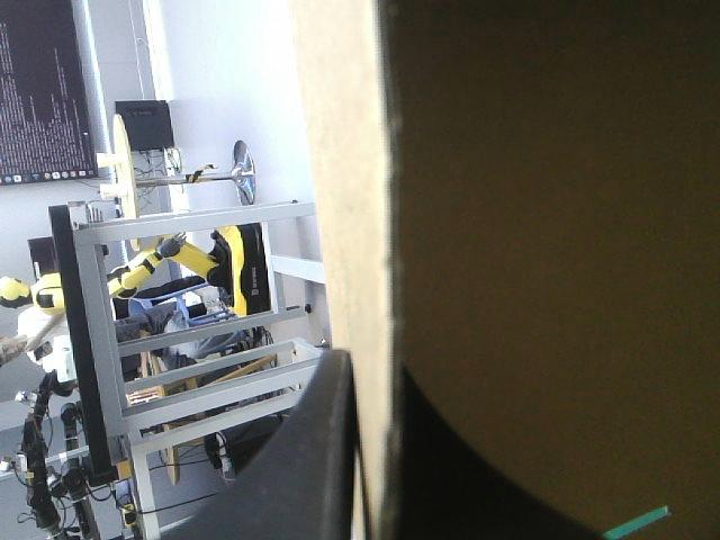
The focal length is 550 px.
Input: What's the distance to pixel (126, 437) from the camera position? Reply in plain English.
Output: Roughly 181 cm.
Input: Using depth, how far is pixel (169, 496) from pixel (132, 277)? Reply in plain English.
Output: It comes to 152 cm.
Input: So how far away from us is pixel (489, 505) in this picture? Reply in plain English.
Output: Somewhere near 6 cm.
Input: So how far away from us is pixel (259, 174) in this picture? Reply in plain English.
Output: Maybe 308 cm.
